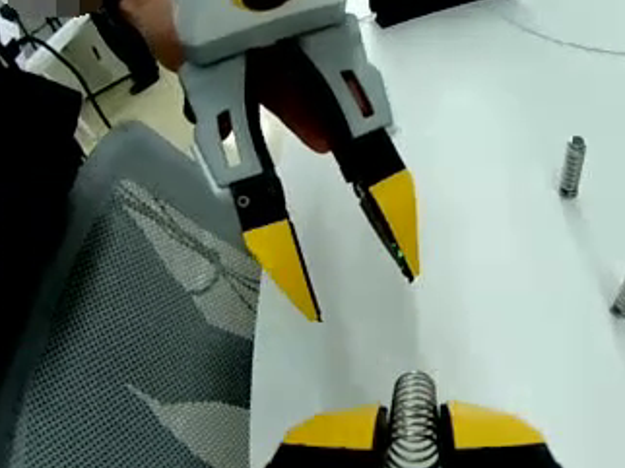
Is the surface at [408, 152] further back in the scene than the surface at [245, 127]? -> yes
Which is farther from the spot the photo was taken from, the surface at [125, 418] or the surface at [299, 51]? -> Out of the surface at [125, 418] and the surface at [299, 51], the one further from the camera is the surface at [125, 418].
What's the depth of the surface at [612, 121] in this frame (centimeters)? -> The picture puts the surface at [612, 121] at a depth of 29.8 centimeters.
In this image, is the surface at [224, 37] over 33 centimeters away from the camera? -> no
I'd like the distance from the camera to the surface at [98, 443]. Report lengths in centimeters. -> Measured from the camera, the surface at [98, 443] is 23.0 centimeters away.
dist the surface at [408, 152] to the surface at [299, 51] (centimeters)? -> Between the surface at [408, 152] and the surface at [299, 51], the distance is 21.5 centimeters.
